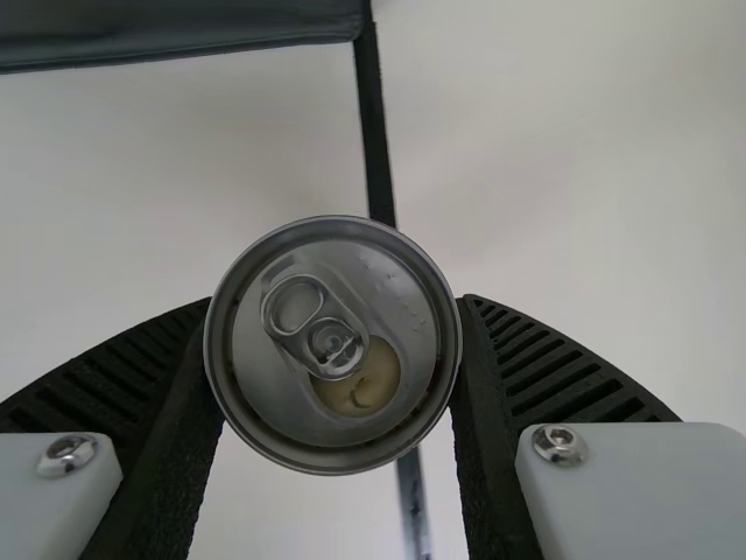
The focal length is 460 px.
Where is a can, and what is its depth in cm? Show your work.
Location: (332, 326)
Opposite edges: (332, 216), (332, 474)
Apparent size = 474 - 216 = 258 px
True size ≈ 5.3 cm
Depth = focal length · true size / apparent size = 460 · 5.3 / 258 = 9.4 cm
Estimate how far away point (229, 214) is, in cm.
32.8
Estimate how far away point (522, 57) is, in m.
0.336
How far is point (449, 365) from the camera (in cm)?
9.8
